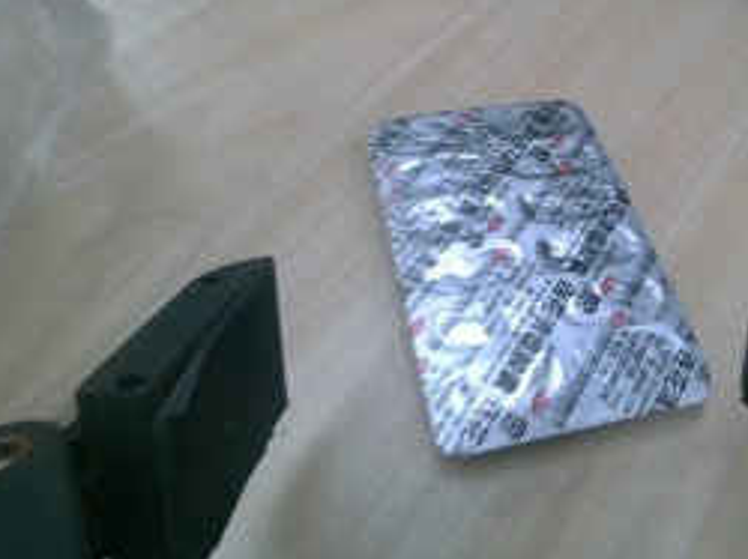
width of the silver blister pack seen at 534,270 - 5.6 cm
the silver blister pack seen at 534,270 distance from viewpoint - 14.0 cm
